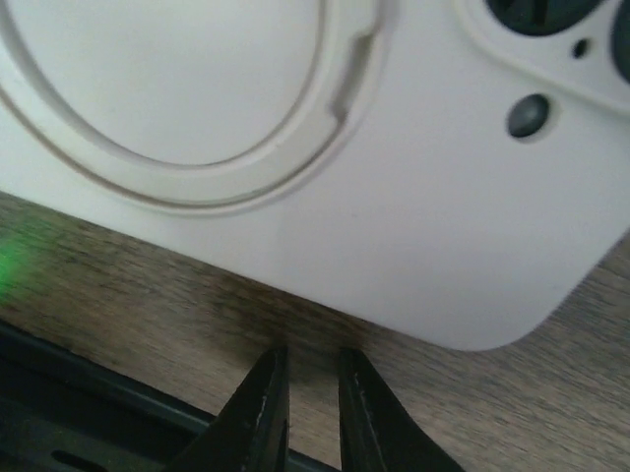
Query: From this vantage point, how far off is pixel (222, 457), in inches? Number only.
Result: 2.0
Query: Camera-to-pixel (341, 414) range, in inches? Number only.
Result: 3.7
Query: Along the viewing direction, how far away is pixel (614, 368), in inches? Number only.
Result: 3.5
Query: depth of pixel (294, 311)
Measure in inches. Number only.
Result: 3.4
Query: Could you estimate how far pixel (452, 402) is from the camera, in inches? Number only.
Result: 3.9
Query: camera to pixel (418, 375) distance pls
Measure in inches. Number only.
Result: 3.7
